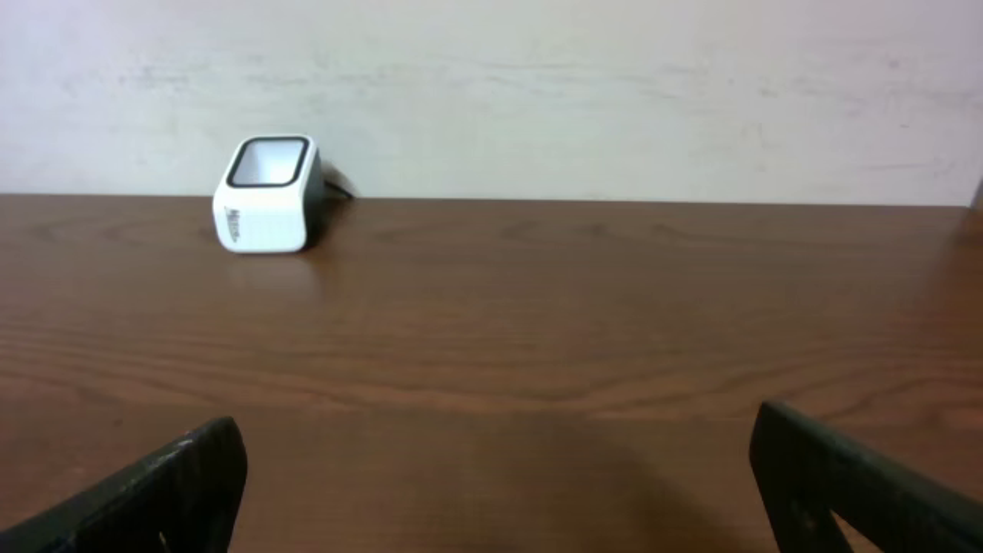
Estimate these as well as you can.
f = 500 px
Along the gripper's pointing direction, the scanner near (269, 195) lies ahead of the fingertips by 15.2 inches.
The left/right gap between the gripper fingers and the scanner near (269, 195) measures 8.2 inches to the left.
